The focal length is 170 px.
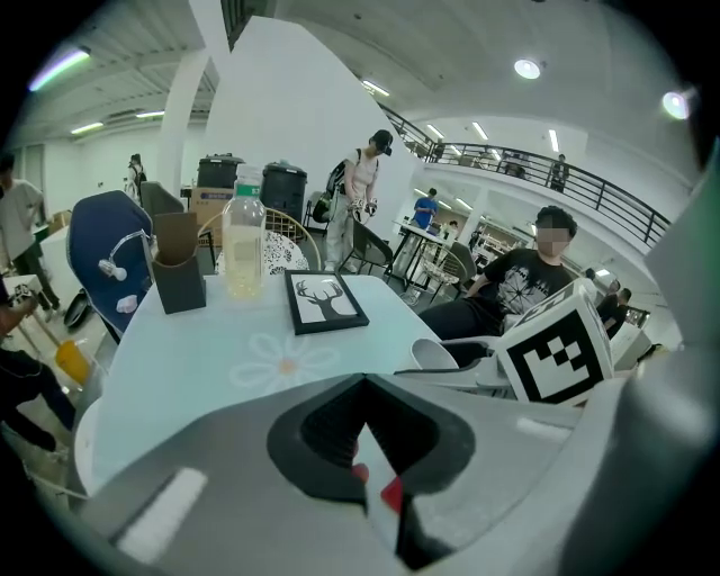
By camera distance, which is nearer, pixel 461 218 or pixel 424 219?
pixel 424 219

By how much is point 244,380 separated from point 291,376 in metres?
0.065

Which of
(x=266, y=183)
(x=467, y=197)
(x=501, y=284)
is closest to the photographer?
(x=501, y=284)

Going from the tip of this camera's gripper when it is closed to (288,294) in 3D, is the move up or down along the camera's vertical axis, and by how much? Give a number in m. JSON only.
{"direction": "up", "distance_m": 0.044}

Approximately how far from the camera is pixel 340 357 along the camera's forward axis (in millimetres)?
270

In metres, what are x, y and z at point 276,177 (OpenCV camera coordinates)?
(-1.038, -1.374, 1.719)

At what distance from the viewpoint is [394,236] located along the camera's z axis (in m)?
3.834

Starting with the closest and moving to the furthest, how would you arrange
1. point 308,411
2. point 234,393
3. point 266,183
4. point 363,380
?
point 308,411 < point 363,380 < point 234,393 < point 266,183

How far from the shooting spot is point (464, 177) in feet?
10.810

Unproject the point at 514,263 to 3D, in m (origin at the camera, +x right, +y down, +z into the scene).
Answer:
(0.843, -0.144, 0.746)

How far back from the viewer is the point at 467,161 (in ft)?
11.306

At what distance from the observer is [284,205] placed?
1.939m

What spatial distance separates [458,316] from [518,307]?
315 mm

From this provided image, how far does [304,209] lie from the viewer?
2534 millimetres

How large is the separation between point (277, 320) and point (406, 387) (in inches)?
10.84

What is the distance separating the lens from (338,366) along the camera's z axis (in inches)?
10.02

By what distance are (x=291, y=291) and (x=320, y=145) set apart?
2922 millimetres

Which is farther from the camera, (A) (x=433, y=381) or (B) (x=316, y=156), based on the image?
(B) (x=316, y=156)

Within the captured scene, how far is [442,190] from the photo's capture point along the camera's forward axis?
13.433 ft

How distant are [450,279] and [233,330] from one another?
1.625 meters

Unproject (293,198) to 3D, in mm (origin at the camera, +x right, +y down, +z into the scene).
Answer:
(-884, -1182, 1955)

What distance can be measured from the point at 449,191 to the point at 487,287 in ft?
14.440

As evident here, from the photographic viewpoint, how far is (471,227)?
3.400 meters

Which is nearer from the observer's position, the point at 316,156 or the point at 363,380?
the point at 363,380

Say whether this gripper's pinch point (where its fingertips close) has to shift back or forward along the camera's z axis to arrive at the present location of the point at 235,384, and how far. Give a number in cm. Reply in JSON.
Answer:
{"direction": "forward", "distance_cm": 6.6}

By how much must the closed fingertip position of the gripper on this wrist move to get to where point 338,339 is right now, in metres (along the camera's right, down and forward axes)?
(-0.051, 0.037, 0.191)

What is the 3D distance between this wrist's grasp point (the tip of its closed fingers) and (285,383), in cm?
16.5
